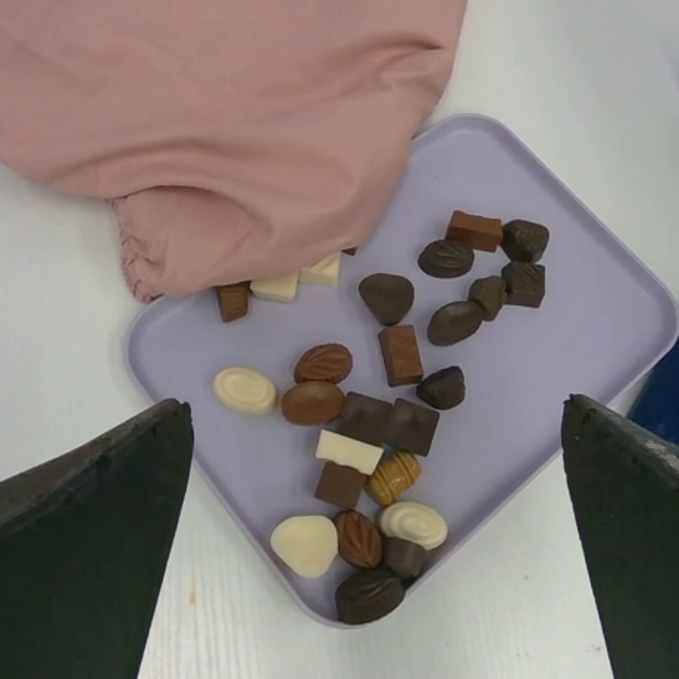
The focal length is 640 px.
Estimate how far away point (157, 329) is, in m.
0.382
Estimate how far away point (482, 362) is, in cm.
40.0
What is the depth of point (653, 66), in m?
0.520
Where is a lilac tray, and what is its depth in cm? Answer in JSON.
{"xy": [582, 344], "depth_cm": 41.4}
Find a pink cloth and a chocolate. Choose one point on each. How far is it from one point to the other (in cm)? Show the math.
Pink cloth: pixel (215, 99), depth ≈ 39.4 cm
Chocolate: pixel (444, 260), depth ≈ 40.9 cm
Gap in the image plane ≈ 17.5 cm
Depth gap = 40.9 - 39.4 = 1.5 cm
Distance = √(gap in the image plane² + depth gap²) = √(17.5² + 1.5²) = 17.6 cm
